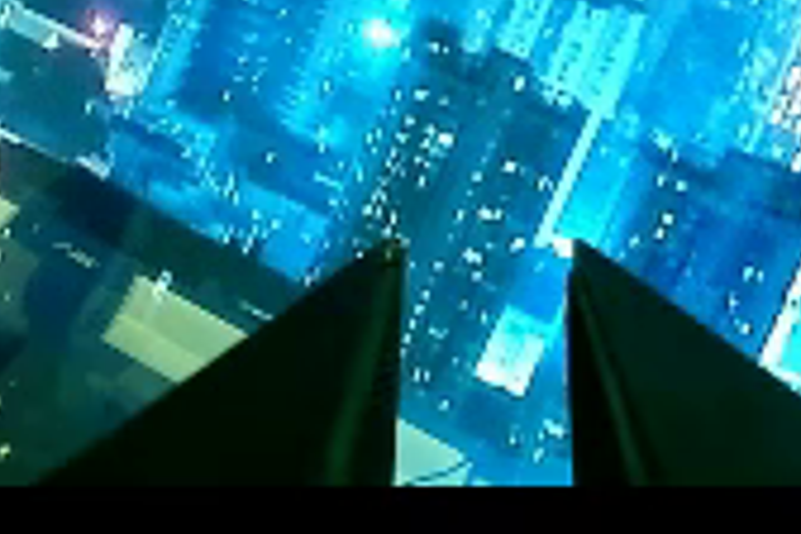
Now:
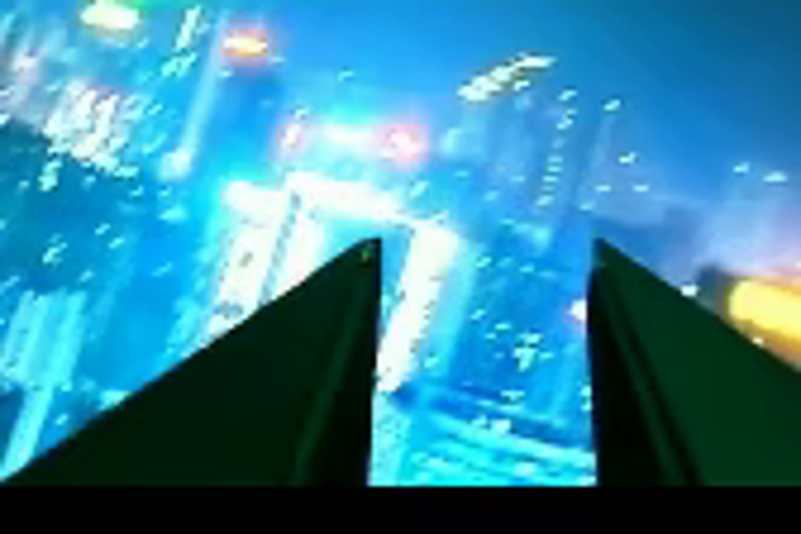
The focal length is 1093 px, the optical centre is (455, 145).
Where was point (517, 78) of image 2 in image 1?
out of view
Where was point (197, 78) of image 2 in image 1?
out of view
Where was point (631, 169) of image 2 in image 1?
out of view
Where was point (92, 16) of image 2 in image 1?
out of view
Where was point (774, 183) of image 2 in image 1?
out of view
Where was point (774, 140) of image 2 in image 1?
out of view
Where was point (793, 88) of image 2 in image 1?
out of view
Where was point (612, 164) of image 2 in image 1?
out of view
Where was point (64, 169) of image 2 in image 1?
out of view
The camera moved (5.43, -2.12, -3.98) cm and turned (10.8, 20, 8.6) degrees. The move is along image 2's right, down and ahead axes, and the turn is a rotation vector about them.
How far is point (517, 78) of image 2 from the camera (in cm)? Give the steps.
Same point in image 1: out of view, so can't triangulate
Estimated depth ≈ 37.6 cm
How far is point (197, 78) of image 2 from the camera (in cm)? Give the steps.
Same point in image 1: out of view, so can't triangulate
Estimated depth ≈ 37.1 cm
